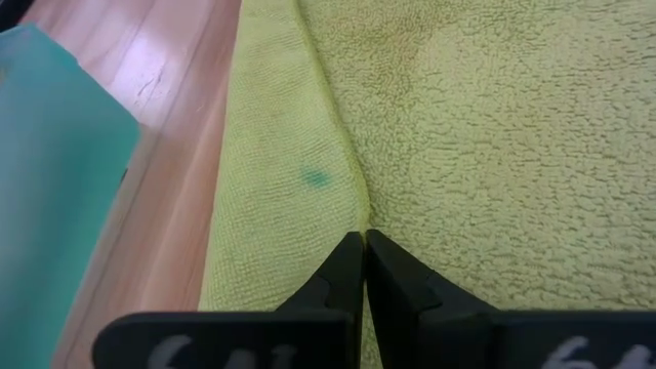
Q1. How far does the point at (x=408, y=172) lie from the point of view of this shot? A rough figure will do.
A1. 13 cm.

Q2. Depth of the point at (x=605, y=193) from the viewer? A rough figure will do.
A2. 10 cm.

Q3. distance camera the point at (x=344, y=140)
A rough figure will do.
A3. 14 cm.

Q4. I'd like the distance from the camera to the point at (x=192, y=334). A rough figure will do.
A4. 4 cm.

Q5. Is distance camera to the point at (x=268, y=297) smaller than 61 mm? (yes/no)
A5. No.

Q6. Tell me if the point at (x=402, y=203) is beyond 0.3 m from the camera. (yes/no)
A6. No.

